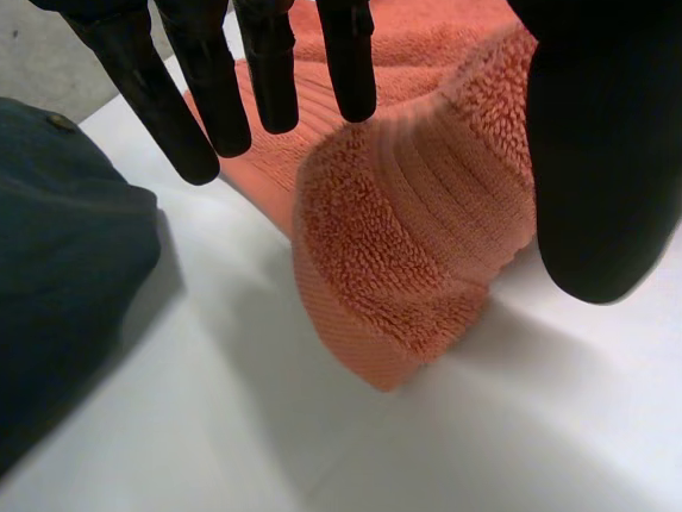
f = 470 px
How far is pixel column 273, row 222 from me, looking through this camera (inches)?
9.1
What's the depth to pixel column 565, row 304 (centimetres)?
15.4
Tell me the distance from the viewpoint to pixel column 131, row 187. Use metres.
0.260
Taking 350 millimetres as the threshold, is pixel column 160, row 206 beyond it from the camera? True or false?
false
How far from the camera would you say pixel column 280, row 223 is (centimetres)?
22.7
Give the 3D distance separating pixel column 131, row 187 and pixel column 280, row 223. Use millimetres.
96
